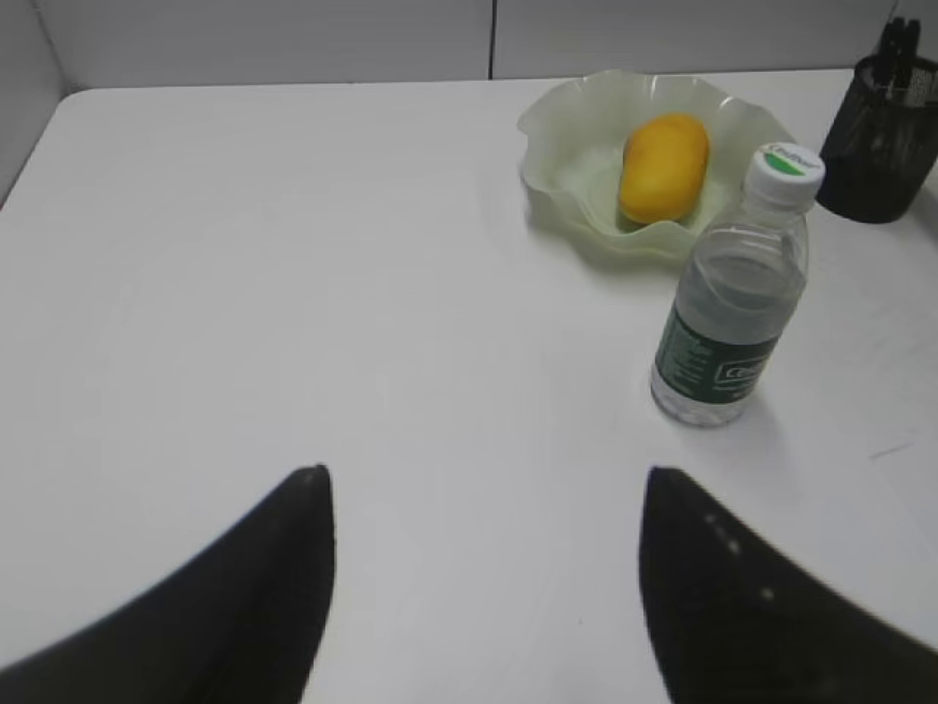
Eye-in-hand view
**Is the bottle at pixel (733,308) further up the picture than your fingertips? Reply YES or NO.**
YES.

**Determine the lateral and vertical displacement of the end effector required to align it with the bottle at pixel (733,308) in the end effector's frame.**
127 mm to the right / 48 mm down.

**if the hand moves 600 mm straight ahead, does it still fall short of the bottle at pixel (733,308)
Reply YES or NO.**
NO.

